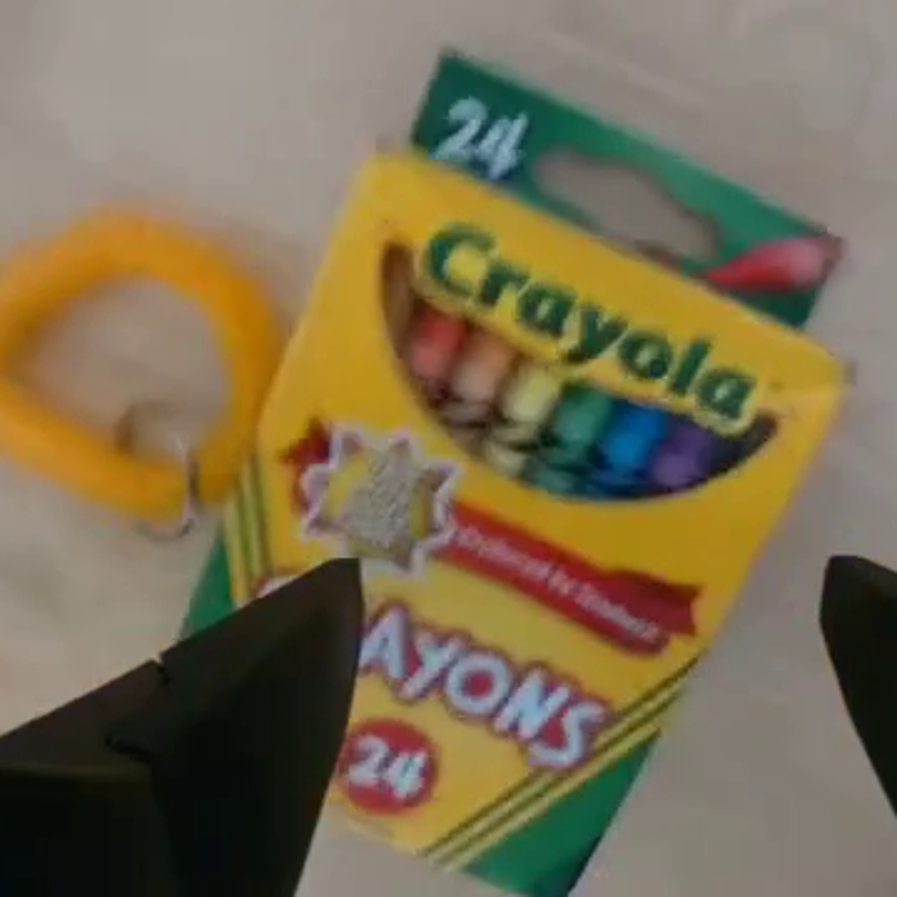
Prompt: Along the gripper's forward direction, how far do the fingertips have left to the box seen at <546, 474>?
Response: 0.015 m

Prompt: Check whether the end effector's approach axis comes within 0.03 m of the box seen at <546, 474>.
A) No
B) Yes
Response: B) Yes

